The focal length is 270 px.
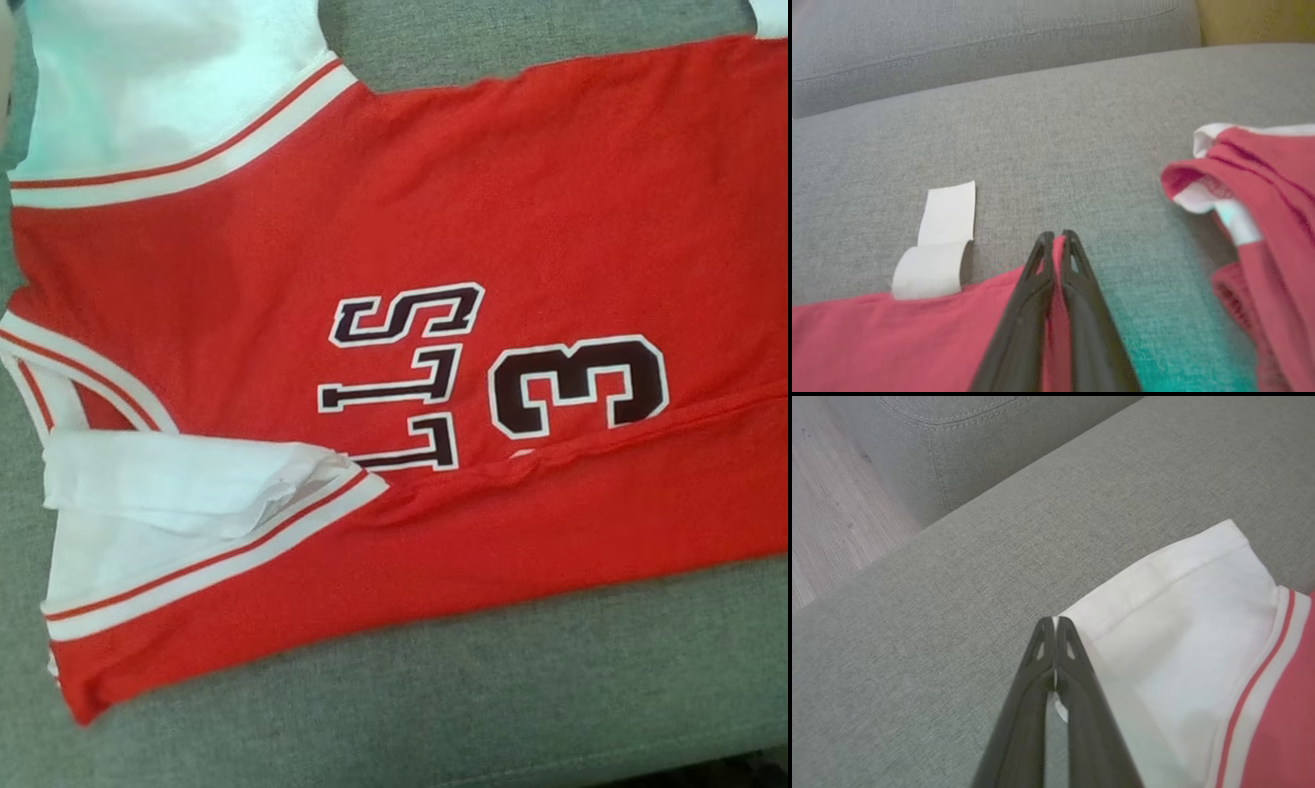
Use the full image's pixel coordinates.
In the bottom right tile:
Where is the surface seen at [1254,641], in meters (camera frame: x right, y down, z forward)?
(0.110, 0.027, 0.141)

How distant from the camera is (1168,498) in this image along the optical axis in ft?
0.618

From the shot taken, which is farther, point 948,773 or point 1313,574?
point 1313,574

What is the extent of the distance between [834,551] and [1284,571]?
29.22 inches

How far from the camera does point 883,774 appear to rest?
0.124 metres

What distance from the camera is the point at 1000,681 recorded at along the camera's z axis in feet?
0.461

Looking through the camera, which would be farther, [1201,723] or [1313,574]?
[1313,574]

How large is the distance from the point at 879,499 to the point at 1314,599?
754 mm

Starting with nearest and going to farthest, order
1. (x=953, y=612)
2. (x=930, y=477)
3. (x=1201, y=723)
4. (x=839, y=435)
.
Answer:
(x=1201, y=723), (x=953, y=612), (x=930, y=477), (x=839, y=435)

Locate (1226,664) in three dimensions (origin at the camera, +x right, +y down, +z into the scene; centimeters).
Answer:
(9.1, 3.8, 13.7)

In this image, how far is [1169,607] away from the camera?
0.484 ft

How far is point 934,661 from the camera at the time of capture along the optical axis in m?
0.145

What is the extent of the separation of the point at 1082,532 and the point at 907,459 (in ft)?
0.681

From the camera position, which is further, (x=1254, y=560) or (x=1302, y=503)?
(x=1302, y=503)

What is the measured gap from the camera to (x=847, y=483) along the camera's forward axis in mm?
621

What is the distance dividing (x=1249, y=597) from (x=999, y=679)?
0.149m

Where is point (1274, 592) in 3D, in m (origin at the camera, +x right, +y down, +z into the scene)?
(0.130, 0.000, 0.153)

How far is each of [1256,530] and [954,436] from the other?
10.86 inches

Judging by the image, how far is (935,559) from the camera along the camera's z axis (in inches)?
6.90

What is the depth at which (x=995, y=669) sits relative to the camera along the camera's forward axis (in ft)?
0.470

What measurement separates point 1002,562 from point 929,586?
48mm

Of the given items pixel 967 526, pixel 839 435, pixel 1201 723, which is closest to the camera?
pixel 1201 723

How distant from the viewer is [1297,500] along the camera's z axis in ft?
0.625
